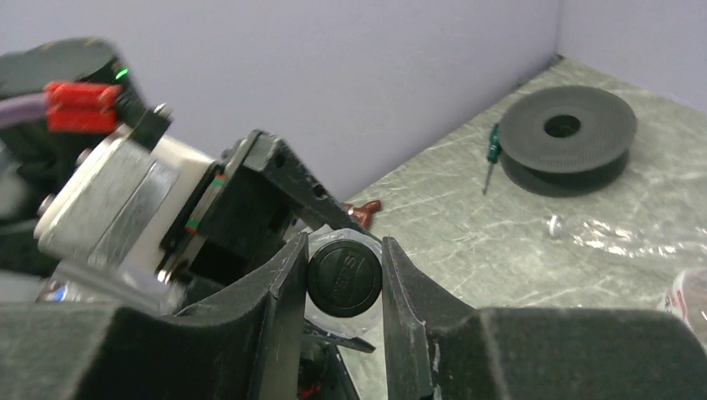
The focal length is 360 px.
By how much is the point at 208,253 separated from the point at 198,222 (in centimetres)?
2.2

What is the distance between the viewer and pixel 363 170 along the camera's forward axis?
29.49 inches

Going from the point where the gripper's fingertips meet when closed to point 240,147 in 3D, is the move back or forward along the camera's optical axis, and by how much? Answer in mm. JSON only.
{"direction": "forward", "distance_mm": 37}

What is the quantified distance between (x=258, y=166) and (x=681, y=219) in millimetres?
596

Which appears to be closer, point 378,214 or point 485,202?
point 485,202

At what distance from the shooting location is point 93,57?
0.180m

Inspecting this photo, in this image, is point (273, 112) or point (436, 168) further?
point (436, 168)

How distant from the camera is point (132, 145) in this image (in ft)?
0.403

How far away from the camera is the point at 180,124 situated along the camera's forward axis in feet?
1.775

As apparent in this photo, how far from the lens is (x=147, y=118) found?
0.420ft

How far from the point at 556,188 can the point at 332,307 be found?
1.923 ft

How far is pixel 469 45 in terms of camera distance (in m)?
0.684

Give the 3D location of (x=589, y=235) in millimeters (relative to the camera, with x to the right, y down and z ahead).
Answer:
(341, 55, 532)

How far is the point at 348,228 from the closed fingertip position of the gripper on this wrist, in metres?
0.065

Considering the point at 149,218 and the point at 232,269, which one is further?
the point at 232,269

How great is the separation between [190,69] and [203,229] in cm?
42.0

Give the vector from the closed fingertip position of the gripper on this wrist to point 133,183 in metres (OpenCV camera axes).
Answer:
(-0.071, -0.024, -0.028)

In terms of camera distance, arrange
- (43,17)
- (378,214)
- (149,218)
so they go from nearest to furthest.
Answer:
(149,218)
(43,17)
(378,214)

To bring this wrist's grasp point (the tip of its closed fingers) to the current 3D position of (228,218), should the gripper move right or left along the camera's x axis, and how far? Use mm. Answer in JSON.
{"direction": "left", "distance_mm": 61}

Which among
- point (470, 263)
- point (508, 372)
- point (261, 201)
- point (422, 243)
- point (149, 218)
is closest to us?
point (508, 372)

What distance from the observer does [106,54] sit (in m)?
0.182

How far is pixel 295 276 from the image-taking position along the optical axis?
0.318 ft

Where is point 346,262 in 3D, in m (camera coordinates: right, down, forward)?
(-0.004, 0.020, 0.114)

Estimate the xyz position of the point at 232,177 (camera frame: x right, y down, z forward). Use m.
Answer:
(-0.063, -0.010, 0.179)

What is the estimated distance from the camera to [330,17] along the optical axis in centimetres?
54.6

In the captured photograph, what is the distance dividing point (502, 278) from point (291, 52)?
1.536 ft

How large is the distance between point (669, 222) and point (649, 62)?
30.6 centimetres
